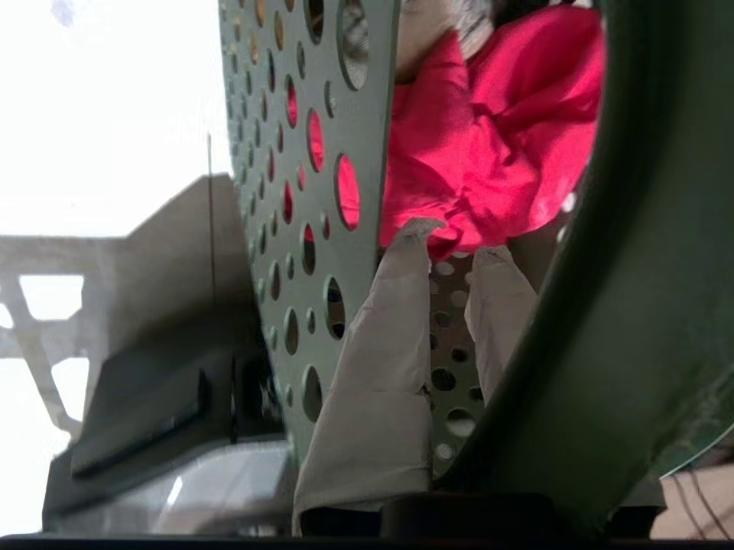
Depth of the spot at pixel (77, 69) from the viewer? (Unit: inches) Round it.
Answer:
15
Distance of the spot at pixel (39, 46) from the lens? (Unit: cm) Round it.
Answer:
38
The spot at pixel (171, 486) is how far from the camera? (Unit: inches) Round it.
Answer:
12
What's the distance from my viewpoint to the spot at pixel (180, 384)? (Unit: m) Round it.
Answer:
0.35
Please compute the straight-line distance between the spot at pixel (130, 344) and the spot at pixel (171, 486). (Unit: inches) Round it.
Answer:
12
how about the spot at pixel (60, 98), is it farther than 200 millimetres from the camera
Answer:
yes
